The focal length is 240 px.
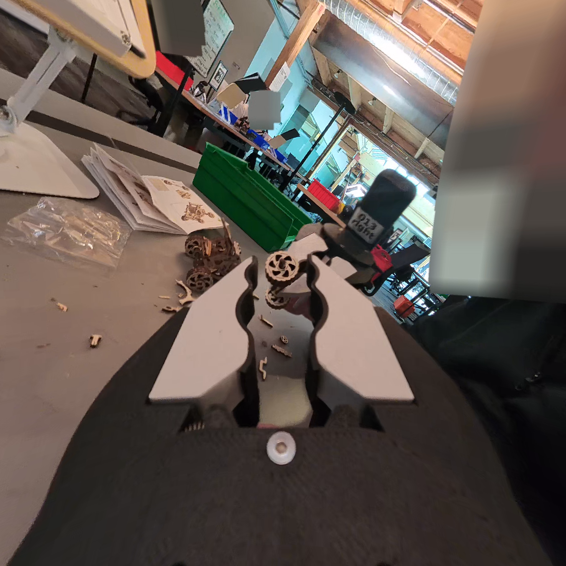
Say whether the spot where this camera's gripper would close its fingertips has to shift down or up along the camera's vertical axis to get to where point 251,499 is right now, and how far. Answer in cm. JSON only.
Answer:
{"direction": "down", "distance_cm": 5.4}

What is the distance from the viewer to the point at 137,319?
227mm

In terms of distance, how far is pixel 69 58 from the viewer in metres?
0.257

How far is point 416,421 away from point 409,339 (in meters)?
0.028

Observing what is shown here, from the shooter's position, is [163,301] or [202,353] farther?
[163,301]

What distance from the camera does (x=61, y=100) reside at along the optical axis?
0.473m

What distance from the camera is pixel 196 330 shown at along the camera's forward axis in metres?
0.083

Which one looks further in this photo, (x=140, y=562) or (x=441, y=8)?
(x=441, y=8)

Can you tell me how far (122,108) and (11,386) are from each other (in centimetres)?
420.6

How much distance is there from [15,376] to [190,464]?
0.178m

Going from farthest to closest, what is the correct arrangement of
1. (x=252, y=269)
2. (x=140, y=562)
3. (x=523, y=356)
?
(x=523, y=356) > (x=252, y=269) > (x=140, y=562)

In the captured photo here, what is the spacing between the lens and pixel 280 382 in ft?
0.934

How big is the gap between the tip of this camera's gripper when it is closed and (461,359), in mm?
270

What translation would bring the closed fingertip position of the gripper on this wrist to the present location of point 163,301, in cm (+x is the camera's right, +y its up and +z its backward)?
(-13.3, -3.6, -11.2)

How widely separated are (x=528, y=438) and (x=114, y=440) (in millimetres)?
302

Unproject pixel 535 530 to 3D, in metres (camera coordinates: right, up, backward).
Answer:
(0.182, -0.179, -0.171)

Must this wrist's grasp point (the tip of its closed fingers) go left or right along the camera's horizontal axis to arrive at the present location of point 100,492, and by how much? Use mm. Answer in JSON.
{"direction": "left", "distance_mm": 33}

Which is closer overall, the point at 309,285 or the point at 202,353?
the point at 202,353

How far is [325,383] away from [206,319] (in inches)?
1.84

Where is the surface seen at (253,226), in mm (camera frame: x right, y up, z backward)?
(-72, 136, -570)

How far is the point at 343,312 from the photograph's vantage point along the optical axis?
0.296ft

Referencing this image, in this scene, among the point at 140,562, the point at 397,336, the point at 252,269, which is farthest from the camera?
the point at 252,269

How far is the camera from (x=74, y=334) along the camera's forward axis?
0.600 feet

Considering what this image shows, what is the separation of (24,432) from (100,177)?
346 millimetres

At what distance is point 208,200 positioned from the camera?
0.592 metres

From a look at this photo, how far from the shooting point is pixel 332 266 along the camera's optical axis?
0.232 meters

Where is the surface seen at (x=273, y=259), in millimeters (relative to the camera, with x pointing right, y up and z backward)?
(-6, 15, -154)
